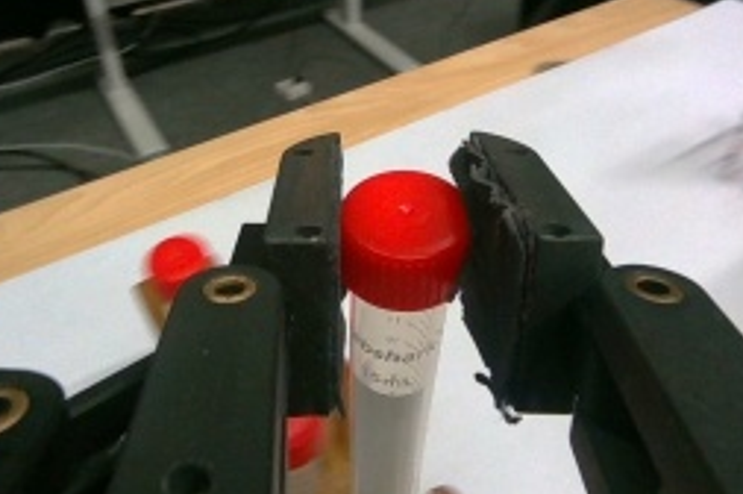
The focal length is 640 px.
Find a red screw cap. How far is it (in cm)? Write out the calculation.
Position in the image: (180, 257)
Opposite edges: (153, 280), (198, 242)
Apparent size = √((198 - 153)² + (280 - 242)²) = 59 px
Physical size ≈ 1.8 cm
Distance from the camera = focal length · physical size / apparent size = 640 · 1.8 / 59 = 19.5 cm
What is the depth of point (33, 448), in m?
0.055
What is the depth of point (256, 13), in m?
2.158
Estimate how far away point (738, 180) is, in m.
0.439
